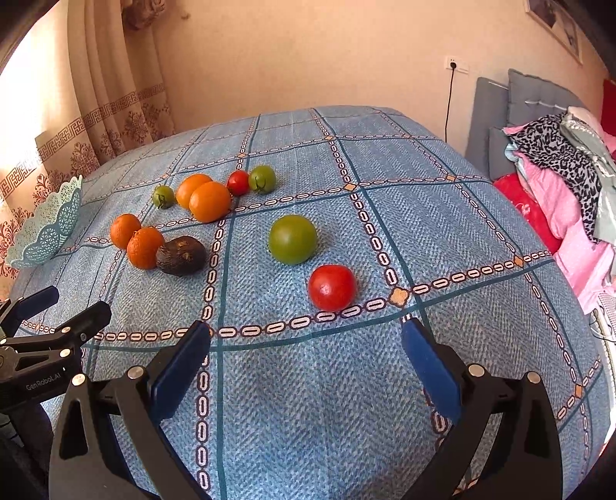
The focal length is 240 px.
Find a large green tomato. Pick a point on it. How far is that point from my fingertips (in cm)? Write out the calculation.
Where the fingertips would meet: at (308, 318), depth ≈ 12.9 cm
Large green tomato: at (293, 239), depth ≈ 15.2 cm
Forward = object depth - fingertip depth = 15.2 - 12.9 = 2.3 cm
Right of the fingertips ≈ -0.9 cm
Down from the fingertips ≈ -4.5 cm
Distance = √(forward² + right² + down²) = √(2.3² + (-0.9)² + (-4.5)²) = 5.1 cm
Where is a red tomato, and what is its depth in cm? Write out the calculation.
Pixel: (332, 287)
Opposite edges: (307, 288), (356, 288)
Span in the image = 356 - 307 = 49 px
Actual span ≈ 2.8 cm
Depth = focal length · actual span / span in the image = 240 · 2.8 / 49 = 13.7 cm
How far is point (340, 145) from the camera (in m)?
0.292
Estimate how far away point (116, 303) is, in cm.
15.4
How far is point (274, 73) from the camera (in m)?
0.857
